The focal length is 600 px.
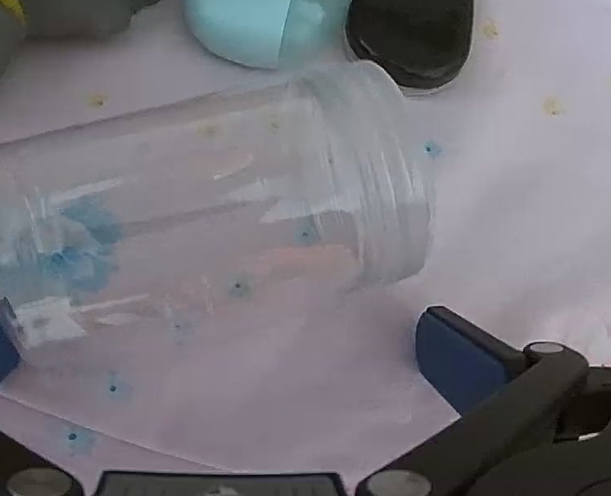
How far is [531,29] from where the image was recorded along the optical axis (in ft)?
0.646

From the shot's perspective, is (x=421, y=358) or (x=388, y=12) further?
(x=388, y=12)

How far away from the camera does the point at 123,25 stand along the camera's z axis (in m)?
0.164

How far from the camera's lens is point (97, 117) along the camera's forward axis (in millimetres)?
164

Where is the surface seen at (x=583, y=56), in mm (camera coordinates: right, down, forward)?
(103, -65, 197)

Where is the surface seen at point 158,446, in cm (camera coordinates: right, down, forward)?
(-3.4, 4.9, 13.9)

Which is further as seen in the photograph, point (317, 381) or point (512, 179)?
point (512, 179)

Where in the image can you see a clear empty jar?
(200, 204)

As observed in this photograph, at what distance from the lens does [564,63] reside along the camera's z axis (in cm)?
19.5

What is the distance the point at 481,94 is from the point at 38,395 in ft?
0.511

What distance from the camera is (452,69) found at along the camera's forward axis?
174 mm

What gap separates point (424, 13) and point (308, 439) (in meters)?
0.128

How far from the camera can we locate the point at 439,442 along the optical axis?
70mm

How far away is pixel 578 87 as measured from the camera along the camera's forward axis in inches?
7.57

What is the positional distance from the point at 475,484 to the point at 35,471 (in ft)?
0.155

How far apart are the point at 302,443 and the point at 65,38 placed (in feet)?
0.447

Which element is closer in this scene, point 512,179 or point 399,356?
point 399,356

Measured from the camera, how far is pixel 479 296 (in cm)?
16.4
